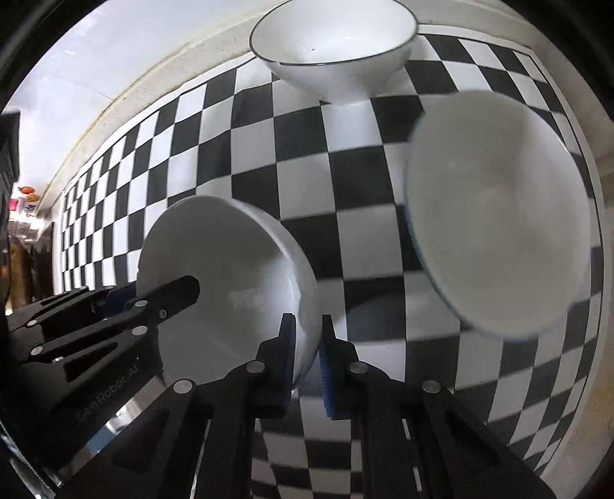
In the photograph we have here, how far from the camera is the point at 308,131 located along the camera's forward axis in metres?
0.157

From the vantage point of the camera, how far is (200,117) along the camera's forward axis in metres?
0.185

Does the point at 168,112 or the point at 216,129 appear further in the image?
the point at 168,112

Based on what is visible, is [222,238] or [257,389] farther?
[222,238]

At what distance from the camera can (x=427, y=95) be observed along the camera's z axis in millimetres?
131

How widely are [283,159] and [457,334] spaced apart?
17.3 cm

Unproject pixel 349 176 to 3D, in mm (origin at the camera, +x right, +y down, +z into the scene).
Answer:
(30, -56, 149)

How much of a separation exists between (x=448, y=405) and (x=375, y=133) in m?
0.162

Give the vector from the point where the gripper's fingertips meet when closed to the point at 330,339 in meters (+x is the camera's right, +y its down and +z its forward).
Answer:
(0.010, -0.003, -0.033)

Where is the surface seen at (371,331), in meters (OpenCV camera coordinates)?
(0.044, 0.047, 0.146)

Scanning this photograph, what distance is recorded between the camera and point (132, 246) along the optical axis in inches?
8.27

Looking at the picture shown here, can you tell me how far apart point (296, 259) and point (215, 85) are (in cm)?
21.6

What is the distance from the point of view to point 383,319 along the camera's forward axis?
0.144m

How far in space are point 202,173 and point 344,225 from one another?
0.424 feet

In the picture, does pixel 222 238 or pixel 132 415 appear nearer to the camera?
pixel 222 238

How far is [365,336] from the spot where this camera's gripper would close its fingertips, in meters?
0.044

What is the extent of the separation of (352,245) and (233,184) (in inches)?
4.03

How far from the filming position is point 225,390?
0.211 feet

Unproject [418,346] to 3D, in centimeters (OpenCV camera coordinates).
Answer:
(7.5, 5.7, 13.7)

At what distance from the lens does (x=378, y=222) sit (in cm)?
14.4

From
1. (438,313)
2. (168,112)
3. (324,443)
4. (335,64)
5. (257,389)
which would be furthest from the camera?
(168,112)

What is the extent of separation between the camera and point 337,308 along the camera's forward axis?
15.2 cm

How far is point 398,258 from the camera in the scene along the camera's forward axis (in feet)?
0.463

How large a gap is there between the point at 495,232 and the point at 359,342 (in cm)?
12.0

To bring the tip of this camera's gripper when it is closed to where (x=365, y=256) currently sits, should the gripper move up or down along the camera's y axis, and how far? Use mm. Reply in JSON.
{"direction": "up", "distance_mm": 39}

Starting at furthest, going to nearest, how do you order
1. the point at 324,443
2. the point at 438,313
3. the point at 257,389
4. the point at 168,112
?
the point at 168,112, the point at 324,443, the point at 438,313, the point at 257,389

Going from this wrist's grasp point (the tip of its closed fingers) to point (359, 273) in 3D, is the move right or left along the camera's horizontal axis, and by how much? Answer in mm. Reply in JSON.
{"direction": "right", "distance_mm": 34}
